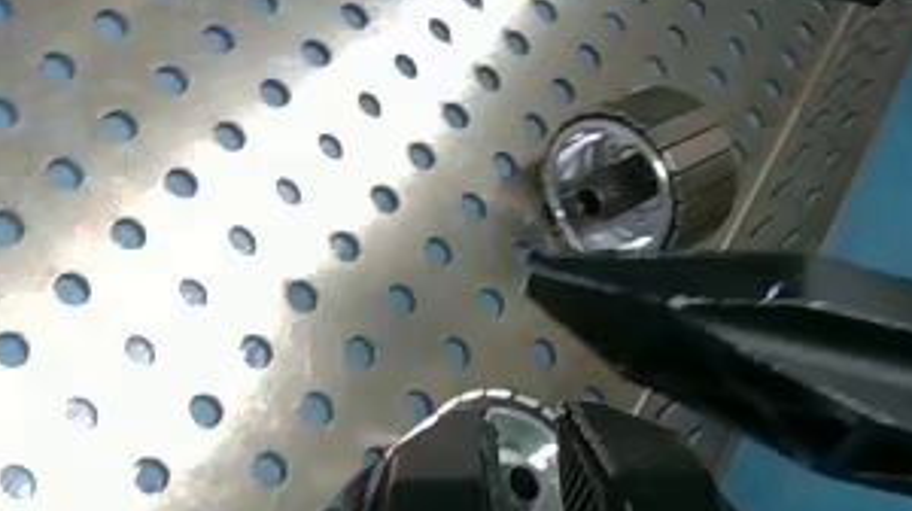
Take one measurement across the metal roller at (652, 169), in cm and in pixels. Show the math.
Physical size ~ 3.9 cm
Endpoints: (542, 180), (733, 161)
Size in pixels = sqrt((733 - 542)**2 + (180 - 161)**2) = 192 px
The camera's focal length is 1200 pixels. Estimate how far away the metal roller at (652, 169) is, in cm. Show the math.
Distance from the camera = focal length * physical size / size in pixels = 1200 * 3.9 / 192 = 24.4 cm
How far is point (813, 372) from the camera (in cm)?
11.9
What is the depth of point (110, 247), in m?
0.206
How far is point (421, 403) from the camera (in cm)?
22.8
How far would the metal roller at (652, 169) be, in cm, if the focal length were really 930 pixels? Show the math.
Distance from the camera = focal length * physical size / size in pixels = 930 * 3.9 / 192 = 18.9 cm
